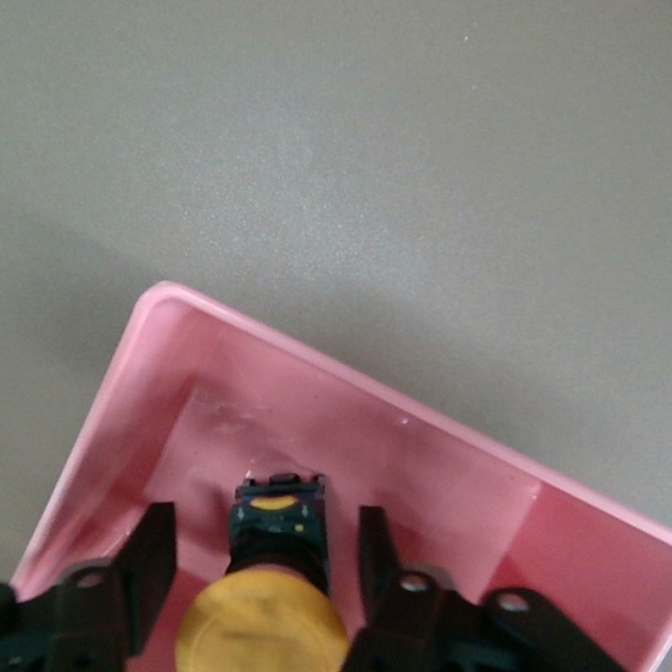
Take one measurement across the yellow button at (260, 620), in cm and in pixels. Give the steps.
True span ≈ 3.4 cm
Edge pixels: (184, 620), (340, 620)
Span in the image = 340 - 184 = 156 px
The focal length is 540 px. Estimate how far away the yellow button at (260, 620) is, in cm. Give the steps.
Depth = focal length · true span / span in the image = 540 · 3.4 / 156 = 11.8 cm
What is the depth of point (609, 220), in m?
0.186
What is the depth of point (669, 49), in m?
0.182
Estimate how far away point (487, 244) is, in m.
0.188
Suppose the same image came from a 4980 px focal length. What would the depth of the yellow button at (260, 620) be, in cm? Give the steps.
Depth = focal length · true span / span in the image = 4980 · 3.4 / 156 = 108.5 cm
